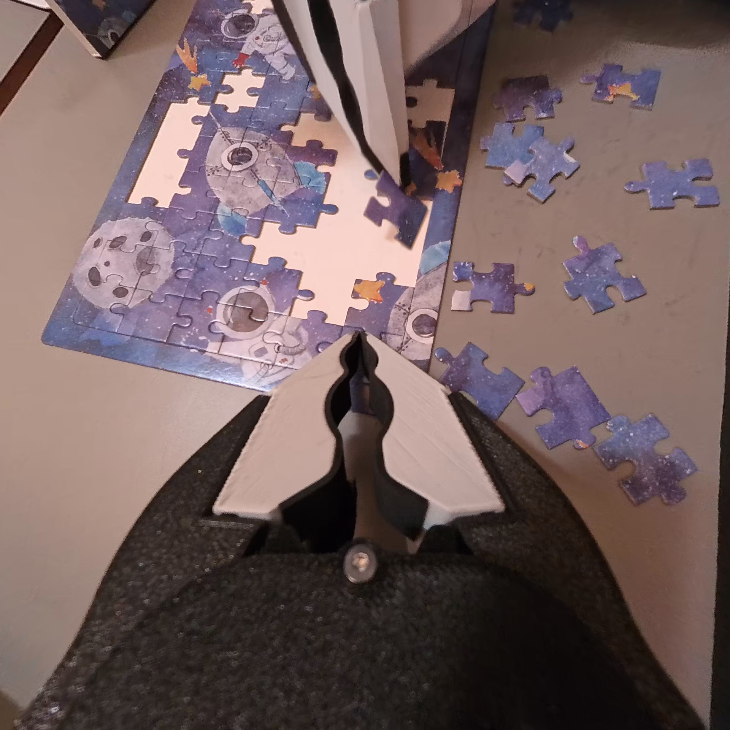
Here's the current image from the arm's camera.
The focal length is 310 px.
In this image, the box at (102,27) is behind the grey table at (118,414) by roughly 5.7 centimeters.
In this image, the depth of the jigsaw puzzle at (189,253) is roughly 17.9 centimeters.
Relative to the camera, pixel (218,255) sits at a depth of 17.6 centimeters.
